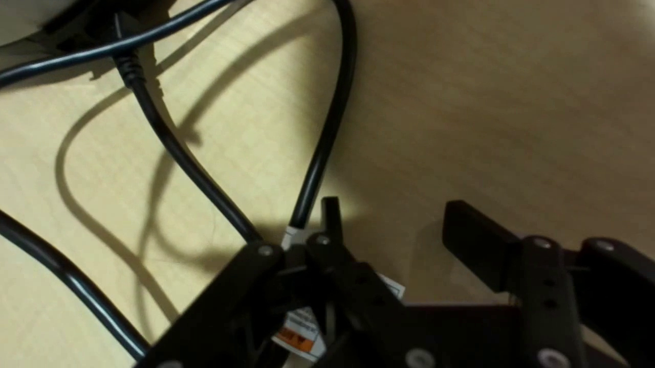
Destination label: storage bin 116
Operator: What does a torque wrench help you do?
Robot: It helps you tighten a bolt or nut to a specific torque.
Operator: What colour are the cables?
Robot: The cables are black.
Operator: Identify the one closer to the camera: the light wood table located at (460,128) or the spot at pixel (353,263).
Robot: spot at pixel (353,263)
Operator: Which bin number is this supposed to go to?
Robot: It should go to storage bin 116.
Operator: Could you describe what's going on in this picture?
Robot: A robot gripper with dark, screwed-together fingers reaches over a pale wood-look surface. Several black cables curve across it and cast soft shadows, and a white label with an orange patch shows near the gripper.
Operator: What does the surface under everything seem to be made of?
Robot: Wood or wood-look laminate
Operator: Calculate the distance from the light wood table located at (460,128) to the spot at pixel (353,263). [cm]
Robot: 9.8
